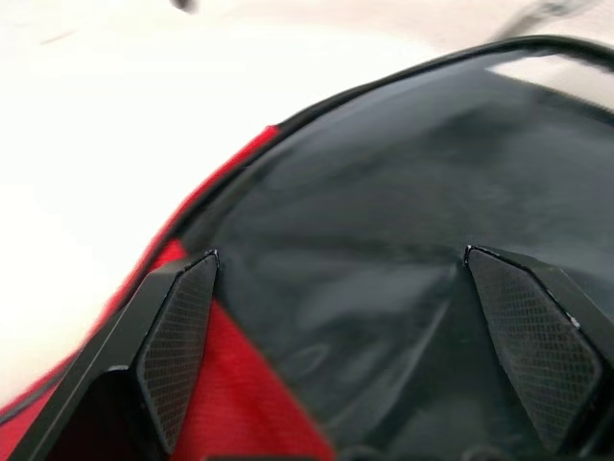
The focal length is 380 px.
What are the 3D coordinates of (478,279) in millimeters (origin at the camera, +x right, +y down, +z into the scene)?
(44, 12, 93)

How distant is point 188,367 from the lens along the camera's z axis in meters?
0.075

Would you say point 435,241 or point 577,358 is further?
point 435,241

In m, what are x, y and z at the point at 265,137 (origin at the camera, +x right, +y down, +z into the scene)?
(-0.012, -0.030, 0.125)

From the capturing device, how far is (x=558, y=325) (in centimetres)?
6.6

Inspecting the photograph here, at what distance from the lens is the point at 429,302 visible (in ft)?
0.323

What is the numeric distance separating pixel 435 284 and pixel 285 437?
5.4 cm

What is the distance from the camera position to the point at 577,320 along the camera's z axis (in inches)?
2.49

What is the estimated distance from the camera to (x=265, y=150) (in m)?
0.121

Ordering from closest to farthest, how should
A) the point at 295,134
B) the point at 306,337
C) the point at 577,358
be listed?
1. the point at 577,358
2. the point at 306,337
3. the point at 295,134

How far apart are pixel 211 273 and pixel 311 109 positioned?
72 millimetres

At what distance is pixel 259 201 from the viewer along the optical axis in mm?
112

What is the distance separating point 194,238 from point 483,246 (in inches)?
3.04

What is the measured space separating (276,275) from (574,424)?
6.8cm

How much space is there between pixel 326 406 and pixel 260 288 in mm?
33

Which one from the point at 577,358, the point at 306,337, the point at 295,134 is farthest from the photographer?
the point at 295,134

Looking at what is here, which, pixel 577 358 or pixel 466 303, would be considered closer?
pixel 577 358

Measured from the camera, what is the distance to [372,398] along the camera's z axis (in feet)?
0.277

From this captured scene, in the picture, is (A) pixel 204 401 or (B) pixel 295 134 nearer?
(A) pixel 204 401

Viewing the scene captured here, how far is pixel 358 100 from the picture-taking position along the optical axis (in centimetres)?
13.4

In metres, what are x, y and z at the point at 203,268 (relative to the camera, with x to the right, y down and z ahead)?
(-0.022, 0.009, 0.085)

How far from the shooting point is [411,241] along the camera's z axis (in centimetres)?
10.8

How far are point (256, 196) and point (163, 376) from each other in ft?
0.197
